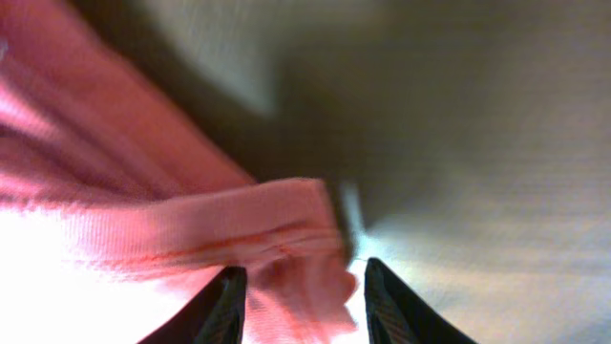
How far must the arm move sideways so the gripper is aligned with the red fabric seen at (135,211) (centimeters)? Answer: 5.3 cm left.
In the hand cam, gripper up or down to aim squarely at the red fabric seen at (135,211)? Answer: Up, in its own frame.
